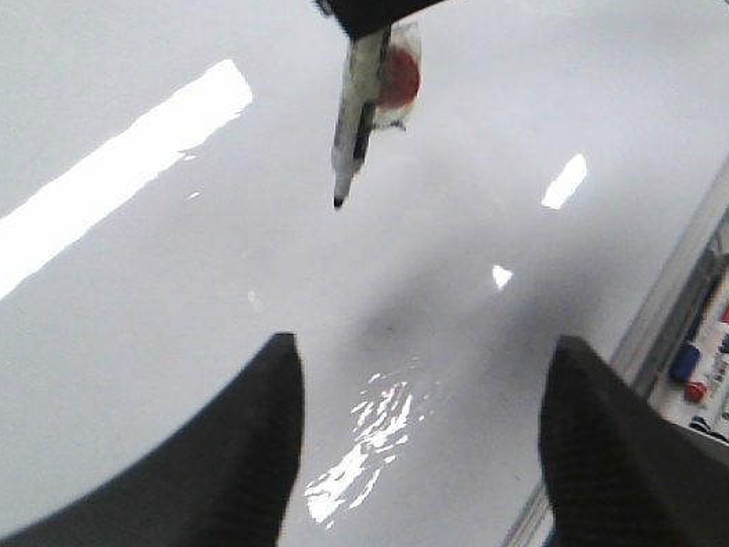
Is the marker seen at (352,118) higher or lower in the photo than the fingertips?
Higher.
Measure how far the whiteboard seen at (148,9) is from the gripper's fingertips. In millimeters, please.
357 mm.
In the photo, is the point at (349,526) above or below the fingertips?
Below.
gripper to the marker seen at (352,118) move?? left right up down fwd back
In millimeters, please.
Left: 26 mm, then up: 5 mm, then forward: 157 mm.
